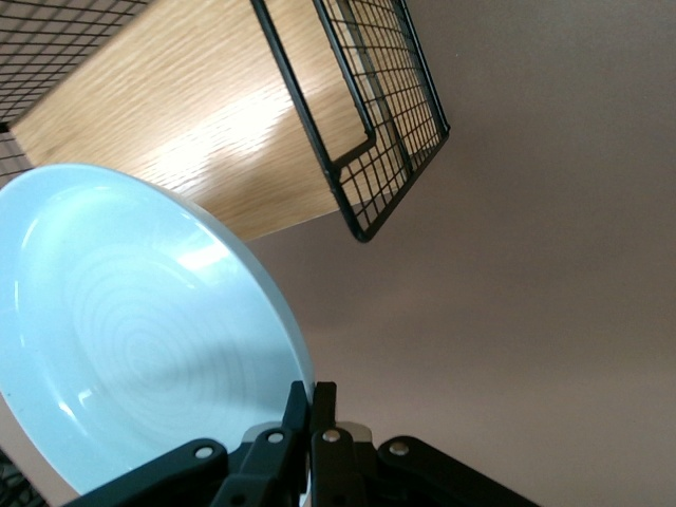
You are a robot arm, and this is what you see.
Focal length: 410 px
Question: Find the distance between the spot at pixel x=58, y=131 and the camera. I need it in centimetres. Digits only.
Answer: 30.7

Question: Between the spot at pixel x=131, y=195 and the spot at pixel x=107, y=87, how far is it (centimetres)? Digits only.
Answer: 16.9

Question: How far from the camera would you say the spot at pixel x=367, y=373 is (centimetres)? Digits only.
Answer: 50.1

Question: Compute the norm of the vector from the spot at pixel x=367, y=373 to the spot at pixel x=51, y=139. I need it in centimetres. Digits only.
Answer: 39.5

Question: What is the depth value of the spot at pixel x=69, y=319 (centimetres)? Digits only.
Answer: 20.0

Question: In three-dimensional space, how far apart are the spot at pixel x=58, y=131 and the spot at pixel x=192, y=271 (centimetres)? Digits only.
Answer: 23.6

